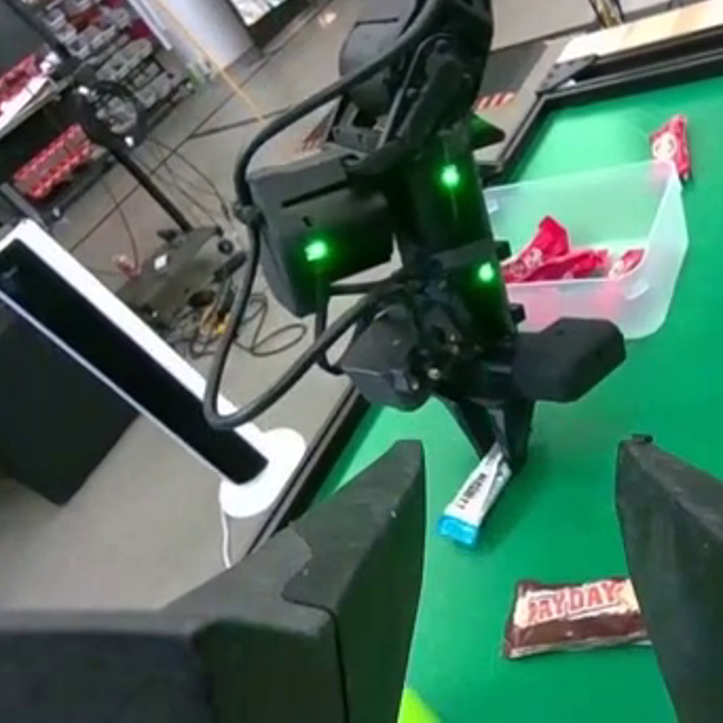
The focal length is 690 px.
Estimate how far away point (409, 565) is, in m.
0.087
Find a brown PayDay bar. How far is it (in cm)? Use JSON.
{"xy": [584, 616], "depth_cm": 34.2}
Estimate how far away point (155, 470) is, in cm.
227.3
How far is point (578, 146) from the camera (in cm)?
68.9
